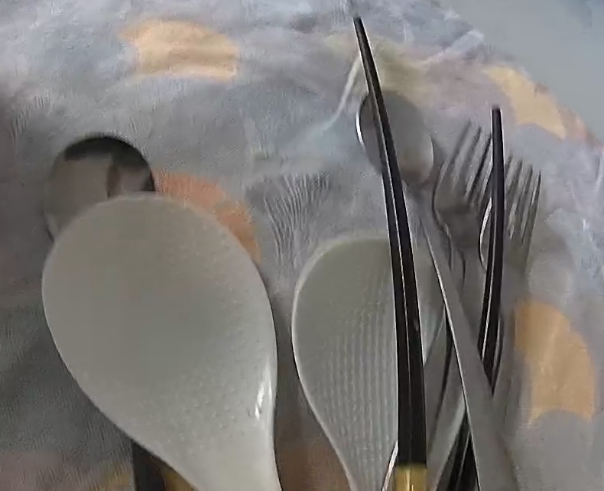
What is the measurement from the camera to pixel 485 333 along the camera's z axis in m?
0.147

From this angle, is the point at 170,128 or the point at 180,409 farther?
the point at 170,128

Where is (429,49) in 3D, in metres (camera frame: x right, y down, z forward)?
(0.070, -0.109, 0.233)

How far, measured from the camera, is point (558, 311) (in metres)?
0.173

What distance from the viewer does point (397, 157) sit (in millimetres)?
183

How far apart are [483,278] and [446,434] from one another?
0.060 m

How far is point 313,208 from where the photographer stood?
0.531ft

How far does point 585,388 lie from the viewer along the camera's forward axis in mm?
161

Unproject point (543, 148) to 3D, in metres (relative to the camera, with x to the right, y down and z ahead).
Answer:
(0.125, -0.058, 0.221)

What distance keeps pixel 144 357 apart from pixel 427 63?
19.8cm

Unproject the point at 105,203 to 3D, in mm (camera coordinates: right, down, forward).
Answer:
(-58, -15, 135)

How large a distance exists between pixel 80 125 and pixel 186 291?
81 millimetres

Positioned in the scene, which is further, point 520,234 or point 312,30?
point 312,30

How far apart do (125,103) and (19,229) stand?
63 mm

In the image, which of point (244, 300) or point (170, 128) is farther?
point (170, 128)

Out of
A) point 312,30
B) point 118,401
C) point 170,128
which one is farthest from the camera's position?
point 312,30

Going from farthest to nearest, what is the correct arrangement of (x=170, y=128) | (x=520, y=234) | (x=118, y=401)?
1. (x=520, y=234)
2. (x=170, y=128)
3. (x=118, y=401)

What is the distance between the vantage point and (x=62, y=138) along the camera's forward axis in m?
0.153

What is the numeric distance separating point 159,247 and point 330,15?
0.533ft

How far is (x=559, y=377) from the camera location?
0.159m

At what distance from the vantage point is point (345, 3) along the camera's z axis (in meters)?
0.235

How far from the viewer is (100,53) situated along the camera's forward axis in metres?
0.179
